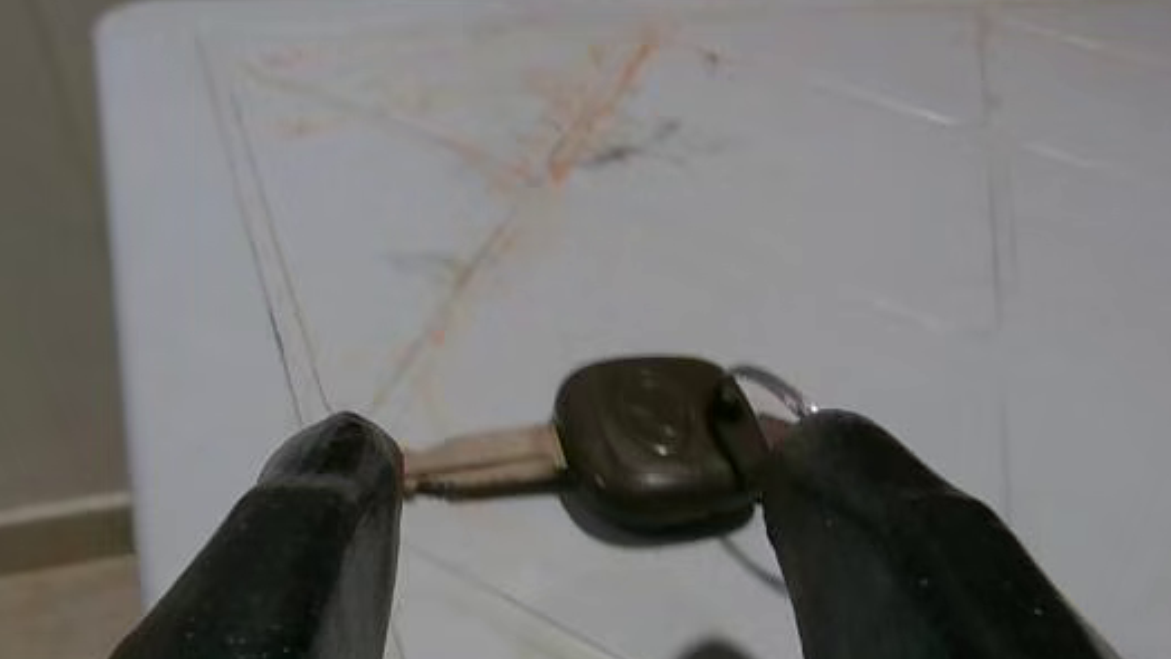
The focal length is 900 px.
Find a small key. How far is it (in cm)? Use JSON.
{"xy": [653, 447], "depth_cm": 14.3}
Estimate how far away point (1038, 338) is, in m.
0.20
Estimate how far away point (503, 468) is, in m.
0.15
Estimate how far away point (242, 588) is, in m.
0.07
